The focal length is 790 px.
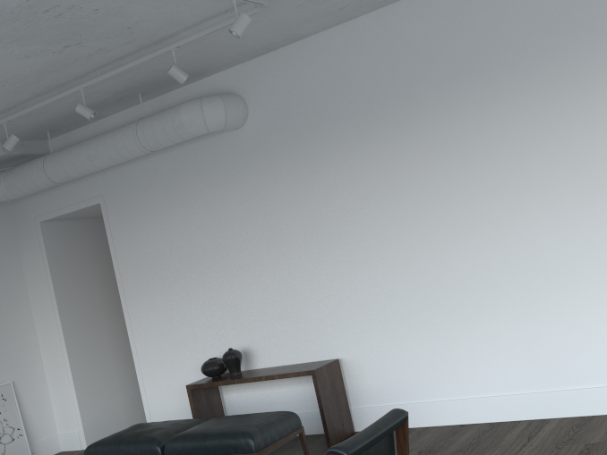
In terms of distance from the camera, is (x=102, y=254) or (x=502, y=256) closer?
(x=502, y=256)

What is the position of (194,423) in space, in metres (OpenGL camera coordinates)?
(-0.83, -1.49, -6.04)

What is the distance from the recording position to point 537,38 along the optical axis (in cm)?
544

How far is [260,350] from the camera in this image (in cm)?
697

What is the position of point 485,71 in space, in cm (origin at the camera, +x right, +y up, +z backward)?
(130, 112, -566)

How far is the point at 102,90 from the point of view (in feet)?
21.9

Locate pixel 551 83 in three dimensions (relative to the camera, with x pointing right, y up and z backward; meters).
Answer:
(1.69, 0.99, -5.42)

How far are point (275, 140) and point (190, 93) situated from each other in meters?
1.01

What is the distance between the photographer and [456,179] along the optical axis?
585 cm

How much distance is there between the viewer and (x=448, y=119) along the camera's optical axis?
5.84 metres

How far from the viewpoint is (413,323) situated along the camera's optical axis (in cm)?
615

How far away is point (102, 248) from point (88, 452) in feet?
11.1

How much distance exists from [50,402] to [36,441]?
0.43 m

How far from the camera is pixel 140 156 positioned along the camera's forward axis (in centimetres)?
752

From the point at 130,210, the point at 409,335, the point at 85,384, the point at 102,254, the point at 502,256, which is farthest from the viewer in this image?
the point at 102,254

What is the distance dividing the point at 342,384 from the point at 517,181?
85.7 inches

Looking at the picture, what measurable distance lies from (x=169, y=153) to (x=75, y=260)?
213 centimetres

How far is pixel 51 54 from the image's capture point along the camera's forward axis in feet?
17.8

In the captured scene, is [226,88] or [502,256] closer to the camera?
[502,256]

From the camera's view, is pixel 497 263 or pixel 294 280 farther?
pixel 294 280

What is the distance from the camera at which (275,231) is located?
6769 millimetres

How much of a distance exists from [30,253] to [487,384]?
5098 millimetres

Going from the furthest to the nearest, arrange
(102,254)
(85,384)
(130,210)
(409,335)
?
(102,254)
(85,384)
(130,210)
(409,335)
